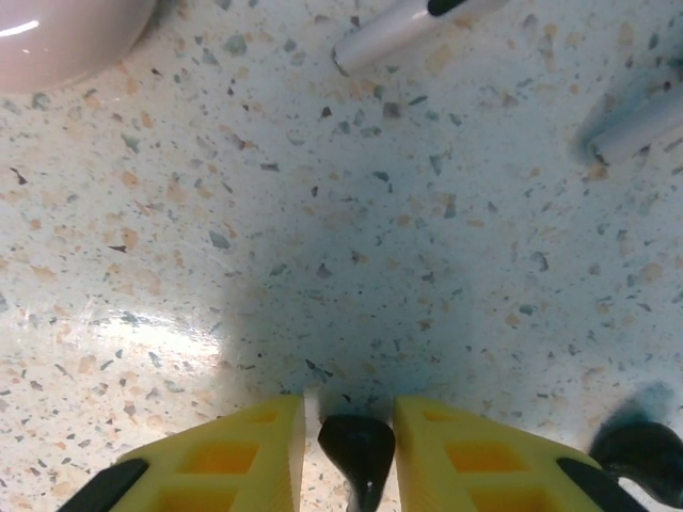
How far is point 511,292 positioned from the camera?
85 mm

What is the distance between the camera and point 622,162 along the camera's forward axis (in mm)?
77

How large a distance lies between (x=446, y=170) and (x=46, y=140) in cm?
7.4

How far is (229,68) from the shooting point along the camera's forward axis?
0.237 feet

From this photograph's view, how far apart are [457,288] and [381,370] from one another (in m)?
0.02

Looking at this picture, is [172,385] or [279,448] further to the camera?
[172,385]

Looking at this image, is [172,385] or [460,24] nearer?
[460,24]

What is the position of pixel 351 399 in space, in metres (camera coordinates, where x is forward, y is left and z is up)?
(0.092, -0.002, -0.031)

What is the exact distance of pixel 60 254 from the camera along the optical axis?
0.269 ft

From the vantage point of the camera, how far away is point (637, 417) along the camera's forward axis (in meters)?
0.09

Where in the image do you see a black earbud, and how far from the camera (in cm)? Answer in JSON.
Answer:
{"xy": [359, 451], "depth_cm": 8.5}

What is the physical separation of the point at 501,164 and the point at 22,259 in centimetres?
9.5

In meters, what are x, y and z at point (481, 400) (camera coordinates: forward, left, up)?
(0.093, -0.031, -0.031)

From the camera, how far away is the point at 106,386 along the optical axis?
0.298ft

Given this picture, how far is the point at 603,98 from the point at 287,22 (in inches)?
2.26

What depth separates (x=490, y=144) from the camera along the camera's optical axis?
76 mm

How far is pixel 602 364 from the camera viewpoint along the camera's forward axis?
9.0 centimetres
